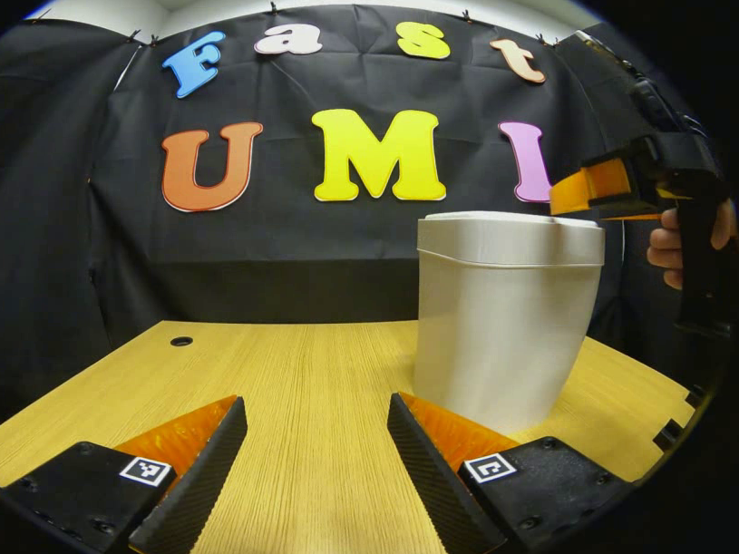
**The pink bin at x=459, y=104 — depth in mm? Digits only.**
can't see any pink bin

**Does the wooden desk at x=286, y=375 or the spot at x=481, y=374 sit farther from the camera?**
wooden desk at x=286, y=375

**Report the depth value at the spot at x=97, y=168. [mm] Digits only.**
483

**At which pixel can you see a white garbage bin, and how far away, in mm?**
x=506, y=312, 239 millimeters

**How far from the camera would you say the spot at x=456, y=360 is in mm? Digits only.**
258

